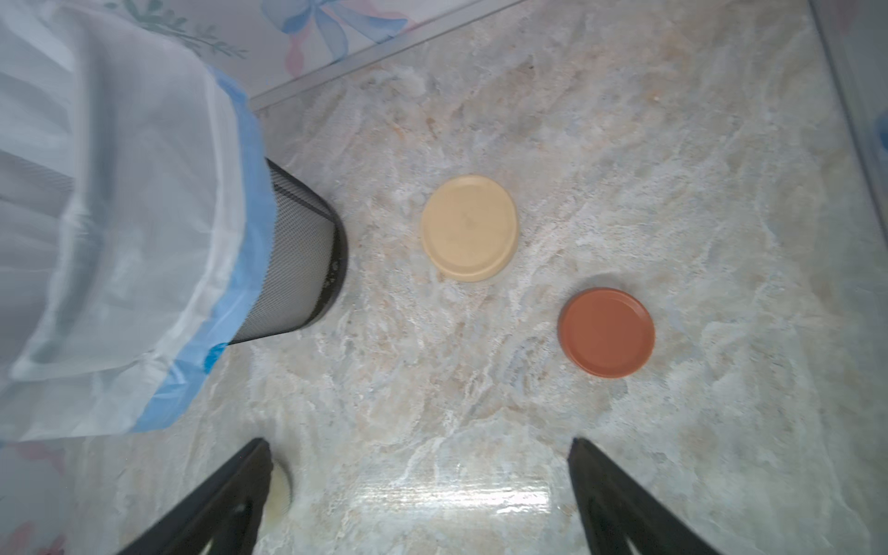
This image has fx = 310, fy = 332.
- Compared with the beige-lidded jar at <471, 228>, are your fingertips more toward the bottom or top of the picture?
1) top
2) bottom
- 2
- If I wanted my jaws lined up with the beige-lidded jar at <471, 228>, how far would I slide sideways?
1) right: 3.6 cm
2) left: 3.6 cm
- 1
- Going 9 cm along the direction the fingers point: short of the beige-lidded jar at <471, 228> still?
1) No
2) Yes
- 2
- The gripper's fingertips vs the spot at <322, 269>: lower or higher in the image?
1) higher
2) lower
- 2
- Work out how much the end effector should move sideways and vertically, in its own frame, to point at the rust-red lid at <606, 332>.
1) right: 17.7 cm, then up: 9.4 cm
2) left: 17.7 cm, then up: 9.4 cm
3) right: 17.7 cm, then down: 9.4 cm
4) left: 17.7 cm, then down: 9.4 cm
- 3
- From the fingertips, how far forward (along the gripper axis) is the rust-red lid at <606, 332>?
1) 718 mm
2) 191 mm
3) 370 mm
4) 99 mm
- 2
